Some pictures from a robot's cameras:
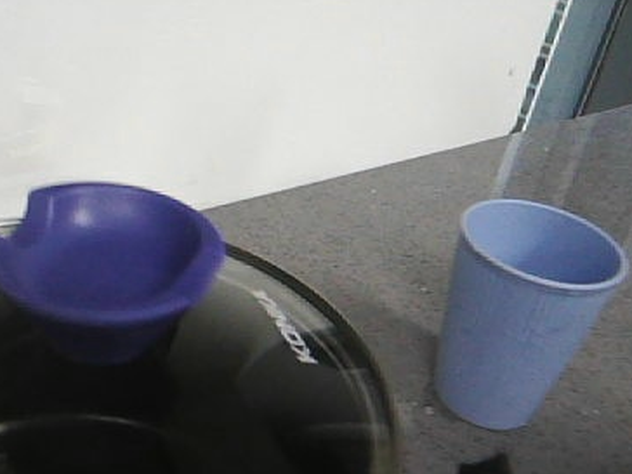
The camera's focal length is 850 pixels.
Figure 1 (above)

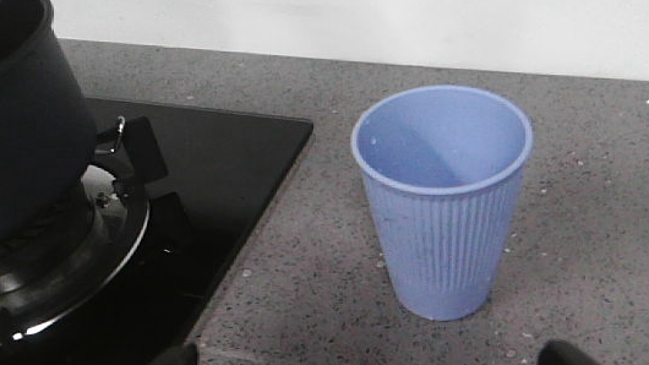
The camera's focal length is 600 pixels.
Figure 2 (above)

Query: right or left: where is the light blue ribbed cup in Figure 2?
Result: Right
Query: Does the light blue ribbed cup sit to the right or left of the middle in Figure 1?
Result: Right
